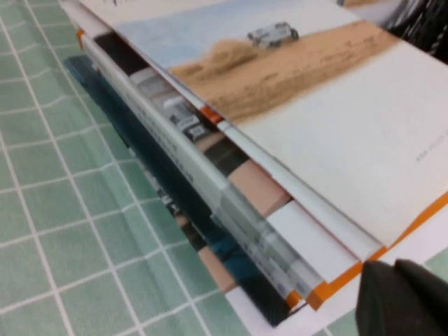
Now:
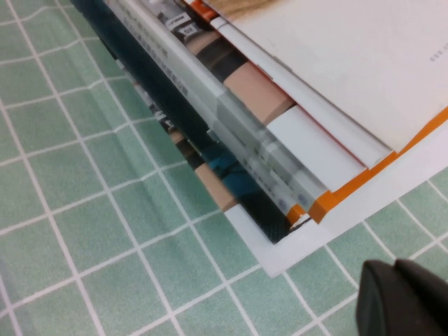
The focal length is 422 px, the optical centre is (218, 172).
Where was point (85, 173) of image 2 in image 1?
[93, 251]
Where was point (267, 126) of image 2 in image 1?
[267, 218]
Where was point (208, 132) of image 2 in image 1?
[211, 217]
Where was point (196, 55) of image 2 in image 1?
[203, 152]
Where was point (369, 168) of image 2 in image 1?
[362, 261]
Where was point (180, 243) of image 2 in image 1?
[181, 322]
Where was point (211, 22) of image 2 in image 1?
[218, 125]
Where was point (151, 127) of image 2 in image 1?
[157, 207]
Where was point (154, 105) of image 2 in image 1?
[161, 190]
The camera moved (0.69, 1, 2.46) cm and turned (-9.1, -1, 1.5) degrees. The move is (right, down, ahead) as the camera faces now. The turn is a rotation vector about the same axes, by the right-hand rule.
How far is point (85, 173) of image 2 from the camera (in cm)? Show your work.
Same point in image 1: (93, 251)
Lens distortion: small
Without the rotation = (93, 251) rotated by (9.1, 1, -1.5) degrees = (104, 186)
Disparity in x = 104 − 85 = 19 px
Pixels from centre = 104 − 218 = -114 px
Depth = (focal length × move right − pixels from centre × move ahead) / disparity = (422 × 0.69 − (-114) × 2.46) / 19 = (291.18 − (-280.44)) / 19 = 571.62 / 19 = 30.1 cm
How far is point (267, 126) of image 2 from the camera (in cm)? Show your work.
Same point in image 1: (267, 218)
Lens distortion: small
Without the rotation = (267, 218) rotated by (9.1, 1, -1.5) degrees = (275, 149)
Disparity in y = 149 − 126 = 23 px
Pixels from centre = 149 − 172 = -23 px
Depth = (focal length × move down − pixels from centre × move ahead) / disparity = (422 × 1 − (-23) × 2.46) / 23 = (422 − (-56.58)) / 23 = 478.58 / 23 = 20.8 cm
